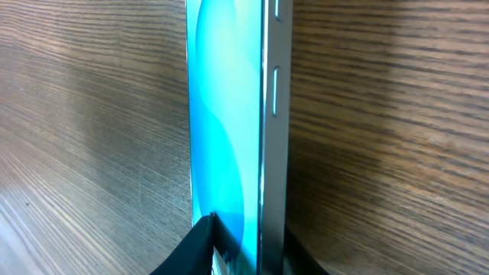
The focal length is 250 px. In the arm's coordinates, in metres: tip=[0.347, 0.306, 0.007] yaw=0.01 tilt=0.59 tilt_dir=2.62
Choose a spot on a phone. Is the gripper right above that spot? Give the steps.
Phone: pixel (238, 29)
Going straight down, the gripper lands at: (241, 227)
Error right in the image ≈ 0.007 m
Error up in the image ≈ 0.069 m
Image right, in the arm's axes = (cos(yaw), sin(yaw)) = (cos(0.01), sin(0.01)) = (1.000, 0.010)
Image up, in the arm's axes = (-sin(yaw), cos(yaw)) = (-0.010, 1.000)
Move = error right · image right + error up · image up = 0.007 · (1.000, 0.010) + 0.069 · (-0.010, 1.000) = (0.006, 0.069) m
Target = tip + move = (0.347, 0.306) + (0.006, 0.069) = (0.353, 0.375) m
Distance to move = √(0.006² + 0.069²) = 0.069 m
Lined up (within 0.02 m)? 0.069 ≥ 0.02, so no
